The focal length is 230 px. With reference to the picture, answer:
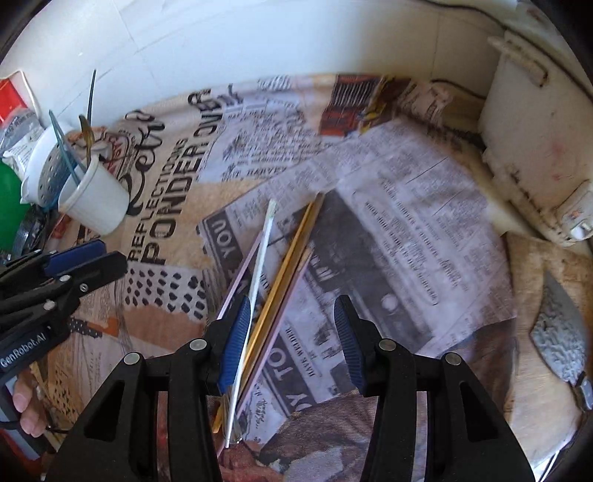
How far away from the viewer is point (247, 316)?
11.0 cm

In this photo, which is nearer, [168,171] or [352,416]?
[352,416]

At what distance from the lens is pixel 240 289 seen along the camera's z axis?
0.198m

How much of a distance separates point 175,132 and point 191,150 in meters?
0.088

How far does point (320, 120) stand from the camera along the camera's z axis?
28.1 cm

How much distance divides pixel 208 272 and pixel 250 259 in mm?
46

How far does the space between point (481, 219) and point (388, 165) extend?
0.413 ft

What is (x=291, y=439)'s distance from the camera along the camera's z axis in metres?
0.138

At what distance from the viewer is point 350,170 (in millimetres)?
236

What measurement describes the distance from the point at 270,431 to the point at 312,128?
341 millimetres

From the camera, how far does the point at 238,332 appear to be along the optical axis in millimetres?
93

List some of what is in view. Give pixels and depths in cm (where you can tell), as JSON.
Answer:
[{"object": "perforated white holder", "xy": [46, 174]}, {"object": "white stick", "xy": [262, 253], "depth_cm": 20.9}]

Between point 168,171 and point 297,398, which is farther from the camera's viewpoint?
point 168,171

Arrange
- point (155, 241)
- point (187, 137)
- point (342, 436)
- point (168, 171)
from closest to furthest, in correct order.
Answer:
point (342, 436) → point (155, 241) → point (168, 171) → point (187, 137)

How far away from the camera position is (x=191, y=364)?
65mm

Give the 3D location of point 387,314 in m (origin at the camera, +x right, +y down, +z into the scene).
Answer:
(0.080, 0.057, 0.171)

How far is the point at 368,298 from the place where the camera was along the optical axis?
17.9 centimetres

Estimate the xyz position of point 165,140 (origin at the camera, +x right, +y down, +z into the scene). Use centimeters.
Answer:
(-22.0, -18.4, 33.0)
